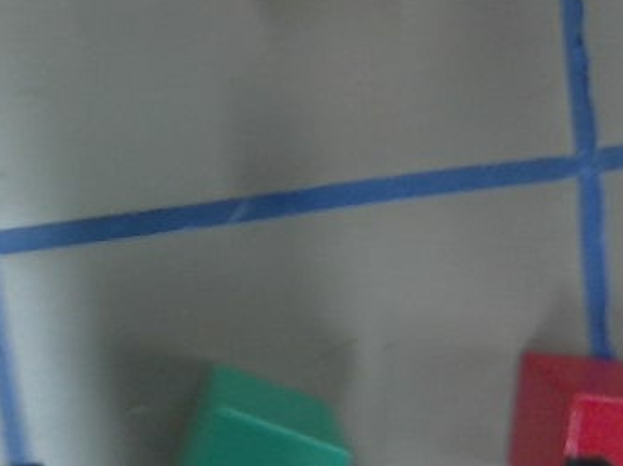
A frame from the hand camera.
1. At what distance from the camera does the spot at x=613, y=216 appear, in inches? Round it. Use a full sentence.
Seen from the camera, the spot at x=613, y=216 lies at a depth of 14 inches.
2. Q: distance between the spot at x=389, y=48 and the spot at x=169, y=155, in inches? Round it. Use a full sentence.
A straight line from the spot at x=389, y=48 to the spot at x=169, y=155 would be 4 inches long.
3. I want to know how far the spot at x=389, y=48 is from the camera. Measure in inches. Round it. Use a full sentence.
The distance from the camera to the spot at x=389, y=48 is 13 inches.
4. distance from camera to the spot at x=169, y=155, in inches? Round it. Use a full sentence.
In camera coordinates, the spot at x=169, y=155 has a depth of 12 inches.
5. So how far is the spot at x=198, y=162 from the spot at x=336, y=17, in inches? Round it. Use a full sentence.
Measured in 3D, the distance from the spot at x=198, y=162 to the spot at x=336, y=17 is 3 inches.
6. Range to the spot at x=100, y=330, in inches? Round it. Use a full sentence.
In camera coordinates, the spot at x=100, y=330 has a depth of 13 inches.
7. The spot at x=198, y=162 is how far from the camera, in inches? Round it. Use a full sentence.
Measured from the camera, the spot at x=198, y=162 is 13 inches away.
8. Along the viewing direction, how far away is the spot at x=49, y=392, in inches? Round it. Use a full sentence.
The distance from the camera to the spot at x=49, y=392 is 13 inches.
